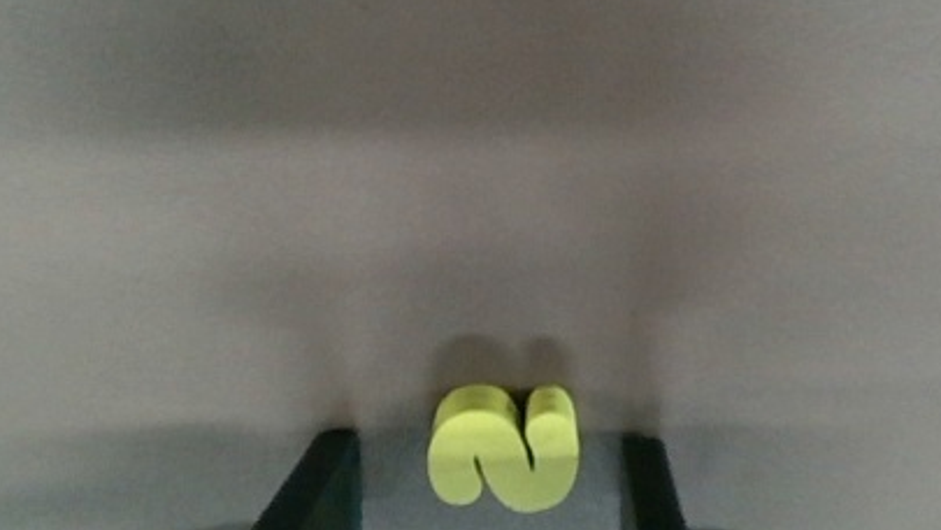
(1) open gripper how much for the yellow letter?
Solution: About 2.4 centimeters.
